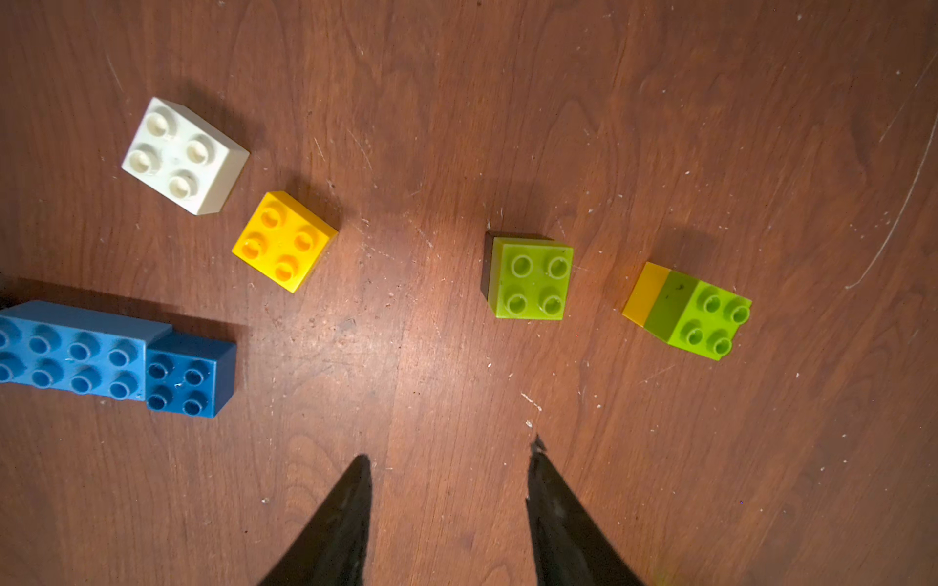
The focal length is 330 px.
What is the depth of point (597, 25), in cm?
15.5
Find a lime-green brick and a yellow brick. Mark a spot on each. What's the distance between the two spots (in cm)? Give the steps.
Lime-green brick: at (529, 279), depth ~ 14.1 cm
Yellow brick: at (285, 239), depth ~ 14.6 cm
Offset in the image plane ~ 10.9 cm
Depth offset = 14.6 - 14.1 = 0.5 cm
Distance = sqrt(offset in the image plane**2 + depth offset**2) = sqrt(10.9**2 + 0.5**2) = 10.9 cm
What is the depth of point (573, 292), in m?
0.189
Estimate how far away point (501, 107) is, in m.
0.159
